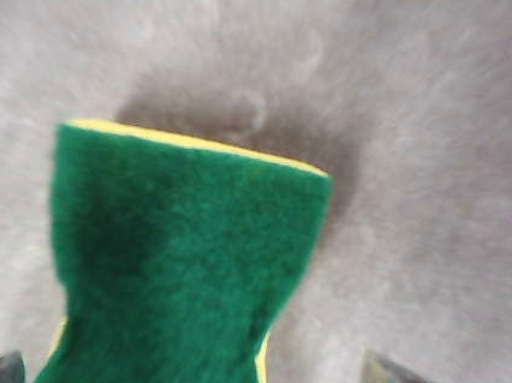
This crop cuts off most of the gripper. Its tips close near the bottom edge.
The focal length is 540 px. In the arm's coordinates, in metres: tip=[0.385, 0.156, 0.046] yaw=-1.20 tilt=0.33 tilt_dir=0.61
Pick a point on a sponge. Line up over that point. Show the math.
Sponge: pixel (173, 336)
Spot straight below the gripper: (193, 365)
Offset right in the picture ≈ -0.005 m
Offset up in the picture ≈ 0.007 m
Picture right, in the arm's axes = (cos(yaw), sin(yaw)) = (cos(-1.20), sin(-1.20)) = (0.362, -0.932)
Picture up, in the arm's axes = (-sin(yaw), cos(yaw)) = (0.932, 0.362)
Move = offset right × picture right + offset up × picture up = -0.005 × (0.362, -0.932) + 0.007 × (0.932, 0.362) = (0.005, 0.007) m
Target = tip + move = (0.385, 0.156) + (0.005, 0.007) = (0.390, 0.163) m
Length of the move = √(0.005² + 0.007²) = 0.009 m
Lined up already (within 0.02 m)? 0.009 < 0.02, so yes
